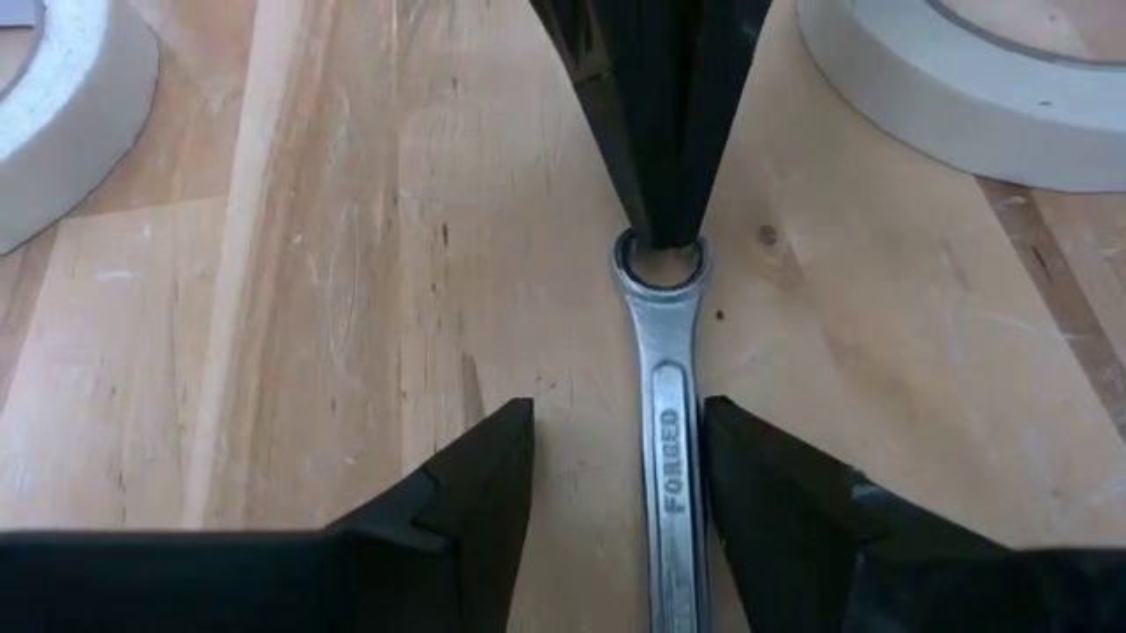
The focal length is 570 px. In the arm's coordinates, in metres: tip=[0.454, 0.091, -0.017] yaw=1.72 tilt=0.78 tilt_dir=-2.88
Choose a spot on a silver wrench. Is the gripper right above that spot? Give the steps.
Silver wrench: at (671, 461)
Where the gripper would land: (618, 415)
Gap right in the picture ≈ 0.008 m
Gap up in the picture ≈ -0.012 m
Picture right, in the arm's axes = (cos(yaw), sin(yaw)) = (cos(1.72), sin(1.72)) = (-0.149, 0.989)
Picture up, in the arm's axes = (-sin(yaw), cos(yaw)) = (-0.989, -0.149)
Move = gap right * picture right + gap up * picture up = 0.008 * (-0.149, 0.989) + (-0.012) * (-0.989, -0.149) = (0.011, 0.010) m
New position = tip + move = (0.454, 0.091) + (0.011, 0.010) = (0.465, 0.101) m
Distance to move = sqrt(0.011^2 + 0.010^2) = 0.015 m
Lined up (within 0.02 m)? 0.015 < 0.02, so yes
